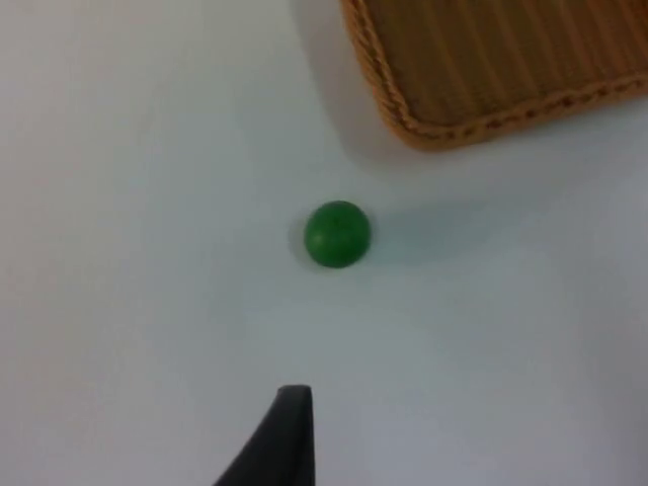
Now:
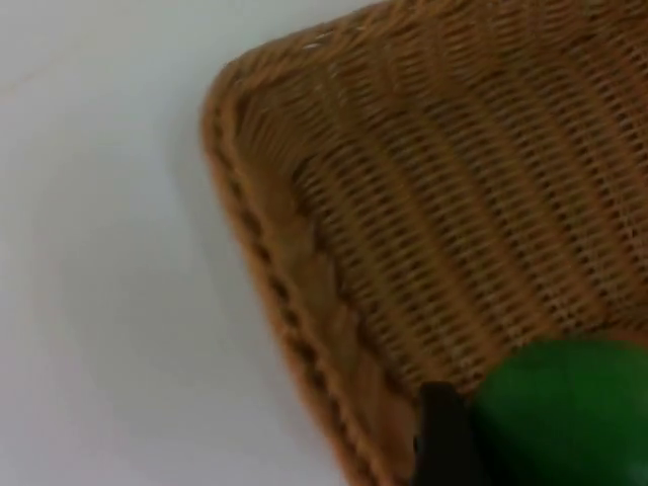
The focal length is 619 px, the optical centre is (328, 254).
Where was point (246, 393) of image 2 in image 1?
[315, 113]
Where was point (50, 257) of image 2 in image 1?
[200, 24]
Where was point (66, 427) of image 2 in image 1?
[203, 115]
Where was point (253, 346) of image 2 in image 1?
[322, 90]
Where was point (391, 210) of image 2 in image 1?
[418, 22]
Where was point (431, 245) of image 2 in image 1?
[440, 43]
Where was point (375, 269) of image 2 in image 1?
[404, 51]
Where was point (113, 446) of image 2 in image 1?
[231, 129]
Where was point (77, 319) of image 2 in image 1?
[214, 59]
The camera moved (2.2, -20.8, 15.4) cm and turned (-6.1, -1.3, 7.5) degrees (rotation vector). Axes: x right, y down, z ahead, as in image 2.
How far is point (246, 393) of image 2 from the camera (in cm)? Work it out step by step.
In image 1: (315, 113)
Lens distortion: small
With the camera's turn undone = (315, 113) rotated by (6.1, 1.3, -7.5) degrees = (306, 44)
Shift in y = 44 - 393 = -349 px
Pixels from centre = 44 - 254 = -210 px
Depth = (focal length * move down - pixels from centre * move ahead) / shift = (619 * (-20.8) - (-210) * 15.4) / (-349) = (-12875.2 - (-3234)) / (-349) = -9641.2 / (-349) = 27.6 cm
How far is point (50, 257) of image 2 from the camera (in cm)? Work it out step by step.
In image 1: (200, 24)
Lens distortion: small
With the camera's turn undone = (200, 24) rotated by (6.1, 1.3, -7.5) degrees = (175, -34)
Shift in y = -34 - 257 = -291 px
Pixels from centre = -34 - 254 = -288 px
Depth = (focal length * move down - pixels from centre * move ahead) / shift = (619 * (-20.8) - (-288) * 15.4) / (-291) = (-12875.2 - (-4435.2)) / (-291) = -8440 / (-291) = 29.0 cm
